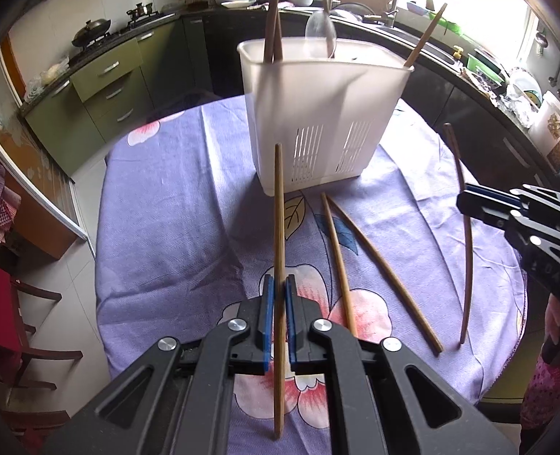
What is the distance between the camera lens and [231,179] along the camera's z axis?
0.260 metres

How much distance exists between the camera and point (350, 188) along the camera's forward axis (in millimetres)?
259

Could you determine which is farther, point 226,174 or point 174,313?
point 226,174

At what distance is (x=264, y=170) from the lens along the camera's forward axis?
0.208 metres

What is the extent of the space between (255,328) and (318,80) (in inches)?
6.02

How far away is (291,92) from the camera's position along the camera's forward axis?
0.437 feet

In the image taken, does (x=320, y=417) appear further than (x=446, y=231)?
No

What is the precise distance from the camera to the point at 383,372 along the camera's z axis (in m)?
0.058

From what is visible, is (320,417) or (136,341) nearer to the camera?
(320,417)

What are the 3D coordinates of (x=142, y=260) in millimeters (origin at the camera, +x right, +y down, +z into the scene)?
(-151, 37, 211)

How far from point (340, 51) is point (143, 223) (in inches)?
11.13

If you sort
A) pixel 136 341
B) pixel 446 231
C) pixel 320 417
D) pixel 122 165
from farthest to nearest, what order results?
1. pixel 122 165
2. pixel 446 231
3. pixel 136 341
4. pixel 320 417

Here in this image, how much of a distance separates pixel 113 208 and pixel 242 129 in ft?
0.715

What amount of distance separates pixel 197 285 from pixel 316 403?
16.2 centimetres

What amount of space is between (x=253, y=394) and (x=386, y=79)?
0.290 m

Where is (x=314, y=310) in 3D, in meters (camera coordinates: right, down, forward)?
(0.015, 0.036, 0.091)

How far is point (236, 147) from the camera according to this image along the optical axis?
28.7cm

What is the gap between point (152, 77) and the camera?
1142 millimetres

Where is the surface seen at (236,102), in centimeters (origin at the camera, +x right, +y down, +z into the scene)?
(-7.5, -21.9, 34.2)

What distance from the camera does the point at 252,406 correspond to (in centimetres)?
15.2

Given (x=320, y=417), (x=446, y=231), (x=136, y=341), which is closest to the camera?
(x=320, y=417)

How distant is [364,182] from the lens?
264mm

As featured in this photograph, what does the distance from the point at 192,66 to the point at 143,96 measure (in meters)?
0.446
